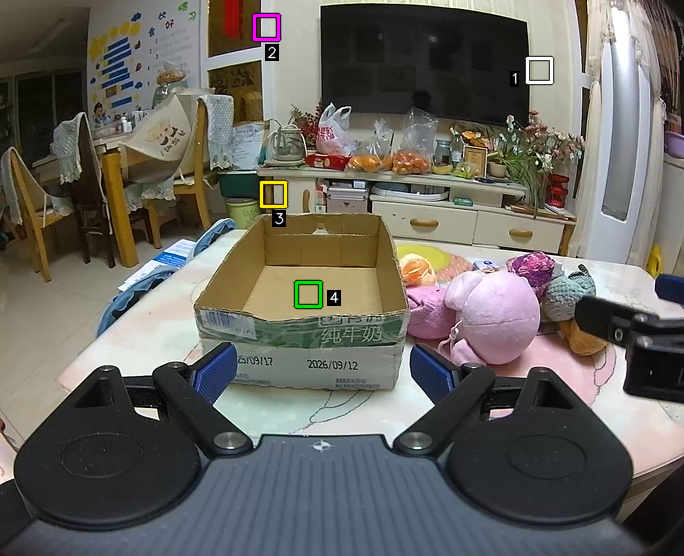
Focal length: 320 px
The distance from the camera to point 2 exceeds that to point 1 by 449mm.
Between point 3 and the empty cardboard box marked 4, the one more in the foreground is the empty cardboard box marked 4.
